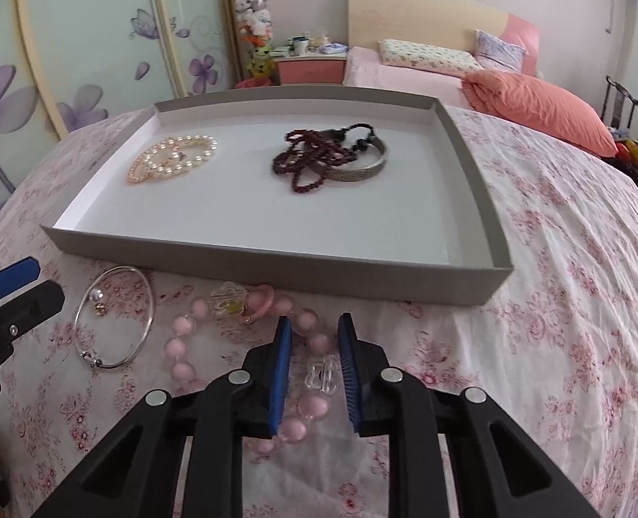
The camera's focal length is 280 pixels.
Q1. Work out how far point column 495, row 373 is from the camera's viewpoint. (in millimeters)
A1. 108

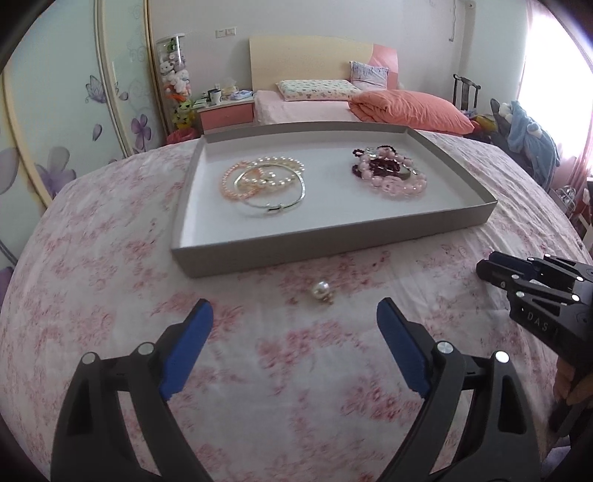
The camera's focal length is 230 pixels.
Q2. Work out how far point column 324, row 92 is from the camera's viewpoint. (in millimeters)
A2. 1459

